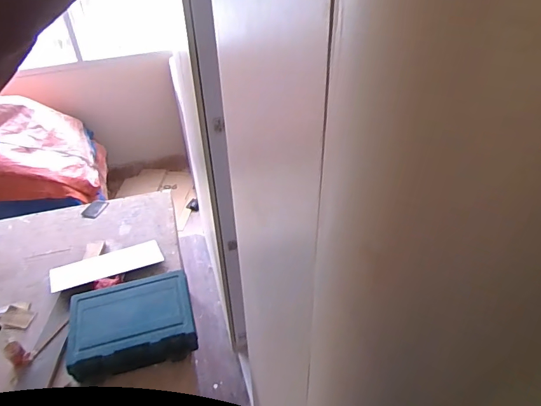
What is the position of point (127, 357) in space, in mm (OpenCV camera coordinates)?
(-468, 505, 1369)

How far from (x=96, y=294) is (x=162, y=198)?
2.120ft

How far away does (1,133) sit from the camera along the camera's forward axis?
2492 mm

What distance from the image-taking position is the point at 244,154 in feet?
2.981

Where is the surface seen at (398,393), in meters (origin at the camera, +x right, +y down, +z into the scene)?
(0.137, 0.204, 0.456)

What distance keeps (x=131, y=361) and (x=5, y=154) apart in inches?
65.50

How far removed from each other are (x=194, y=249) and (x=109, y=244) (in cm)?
101.0

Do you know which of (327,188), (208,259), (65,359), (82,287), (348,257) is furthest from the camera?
(208,259)

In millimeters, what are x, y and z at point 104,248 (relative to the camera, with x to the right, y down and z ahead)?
(-703, 193, 1769)

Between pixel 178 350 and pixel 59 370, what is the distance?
1.231 feet

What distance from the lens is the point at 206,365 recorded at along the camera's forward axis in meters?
2.241

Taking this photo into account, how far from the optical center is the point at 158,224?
6.173 feet

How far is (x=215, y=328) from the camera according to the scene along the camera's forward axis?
97.60 inches

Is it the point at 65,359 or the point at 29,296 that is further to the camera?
the point at 29,296

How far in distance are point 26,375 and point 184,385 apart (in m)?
0.514

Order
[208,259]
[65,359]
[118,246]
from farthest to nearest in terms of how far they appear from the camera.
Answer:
[208,259], [118,246], [65,359]

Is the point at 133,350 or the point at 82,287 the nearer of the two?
the point at 133,350

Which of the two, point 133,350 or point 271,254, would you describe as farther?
point 133,350

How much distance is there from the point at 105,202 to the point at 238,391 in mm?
1168

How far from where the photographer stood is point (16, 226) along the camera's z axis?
1923 mm

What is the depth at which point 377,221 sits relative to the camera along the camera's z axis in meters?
0.390

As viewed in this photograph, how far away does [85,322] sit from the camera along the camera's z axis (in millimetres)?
1401

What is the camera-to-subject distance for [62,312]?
58.85 inches
